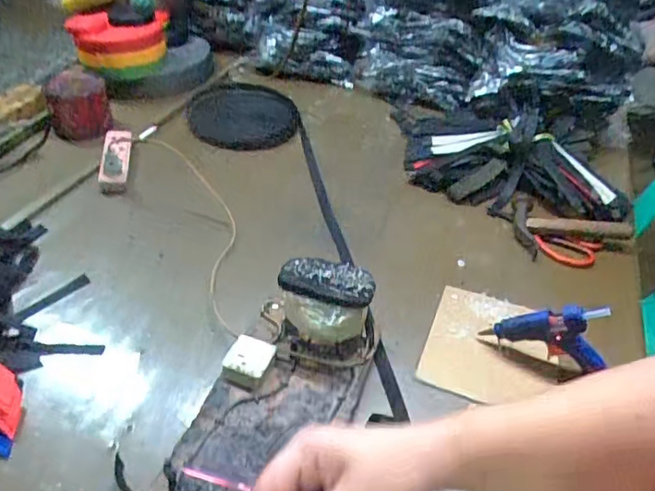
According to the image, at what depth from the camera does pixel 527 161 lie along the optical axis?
3.013 ft

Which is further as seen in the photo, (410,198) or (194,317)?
(410,198)

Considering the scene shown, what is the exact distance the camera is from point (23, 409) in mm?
568

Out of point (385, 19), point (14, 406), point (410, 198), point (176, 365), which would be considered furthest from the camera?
point (385, 19)

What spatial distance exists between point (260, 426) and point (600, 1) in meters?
0.861

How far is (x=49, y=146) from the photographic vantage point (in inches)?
34.44

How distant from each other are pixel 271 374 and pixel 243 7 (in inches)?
28.41

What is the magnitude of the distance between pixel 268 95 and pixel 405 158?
310mm

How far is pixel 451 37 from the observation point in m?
1.051

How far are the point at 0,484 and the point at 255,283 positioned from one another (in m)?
0.361

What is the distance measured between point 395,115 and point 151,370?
704mm

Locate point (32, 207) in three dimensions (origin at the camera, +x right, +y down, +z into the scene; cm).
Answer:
(-42.2, -5.5, 78.9)

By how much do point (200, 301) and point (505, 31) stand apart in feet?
2.308

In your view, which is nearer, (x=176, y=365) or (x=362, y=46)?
(x=176, y=365)

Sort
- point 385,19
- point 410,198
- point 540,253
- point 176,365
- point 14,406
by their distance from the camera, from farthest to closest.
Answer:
point 385,19 → point 410,198 → point 540,253 → point 176,365 → point 14,406

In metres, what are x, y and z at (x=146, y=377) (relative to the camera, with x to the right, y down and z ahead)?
(-0.202, 0.147, 0.613)

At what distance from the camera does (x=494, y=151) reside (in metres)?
0.937

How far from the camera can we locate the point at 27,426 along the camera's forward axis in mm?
555

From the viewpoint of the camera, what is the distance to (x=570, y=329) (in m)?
0.615

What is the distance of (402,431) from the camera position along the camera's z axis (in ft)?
1.052

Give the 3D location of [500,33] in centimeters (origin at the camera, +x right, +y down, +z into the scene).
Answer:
(31.0, -38.0, 98.6)

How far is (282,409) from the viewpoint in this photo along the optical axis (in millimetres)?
564

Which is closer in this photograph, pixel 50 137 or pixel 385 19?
pixel 50 137
